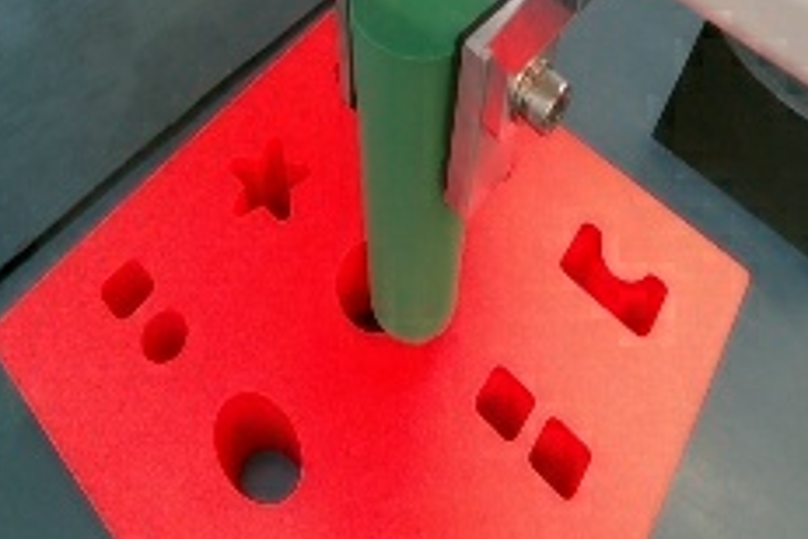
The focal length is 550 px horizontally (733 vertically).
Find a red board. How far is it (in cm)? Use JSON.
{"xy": [508, 474], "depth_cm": 19.9}
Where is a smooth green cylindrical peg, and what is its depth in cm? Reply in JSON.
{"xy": [410, 5], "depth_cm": 12.4}
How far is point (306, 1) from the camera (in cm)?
36.9
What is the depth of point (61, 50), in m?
0.29
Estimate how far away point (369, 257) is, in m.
0.18
